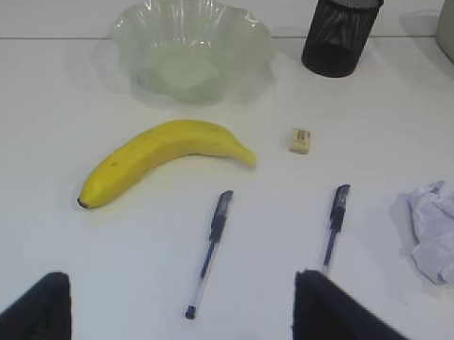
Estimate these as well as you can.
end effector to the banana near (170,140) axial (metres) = 0.382
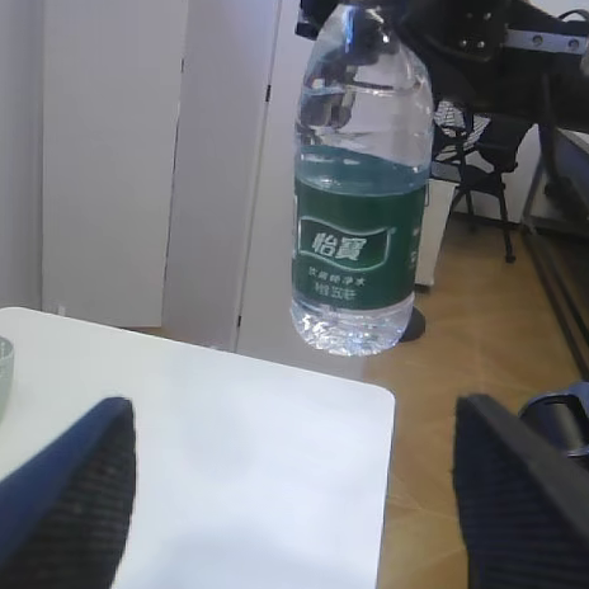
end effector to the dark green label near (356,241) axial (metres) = 0.155
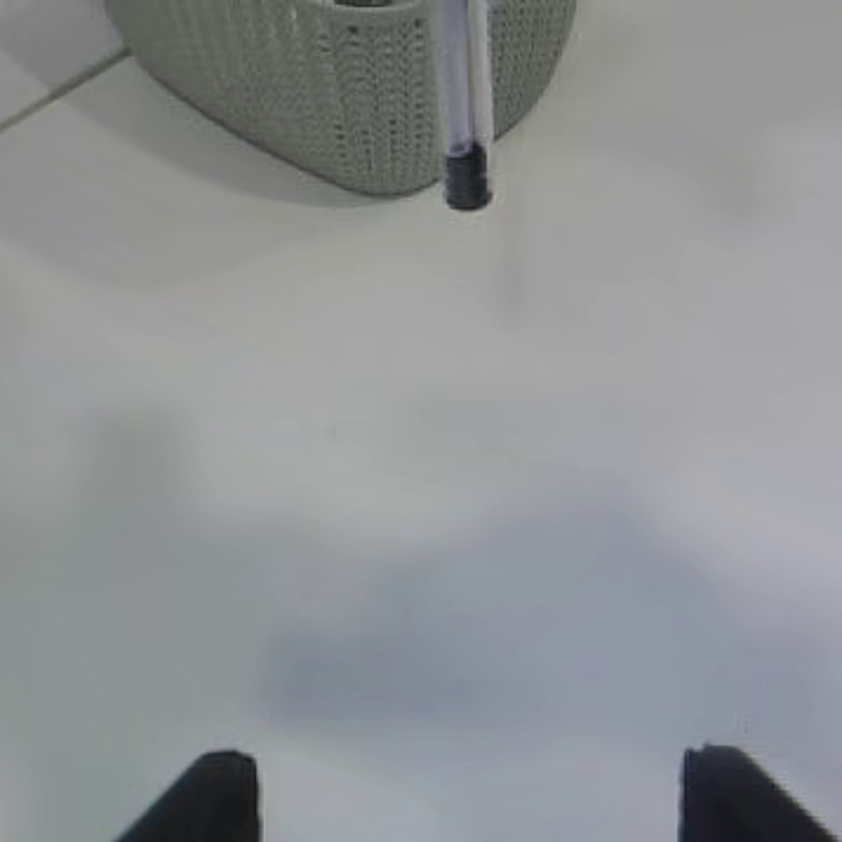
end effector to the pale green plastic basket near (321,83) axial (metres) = 0.368
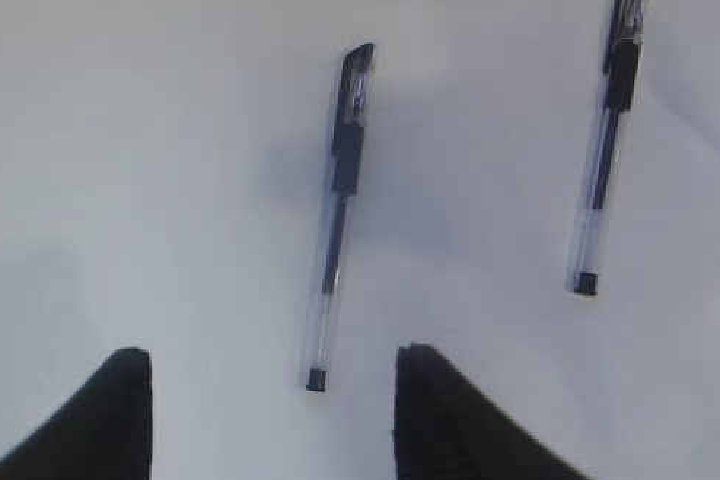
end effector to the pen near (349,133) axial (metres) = 0.199
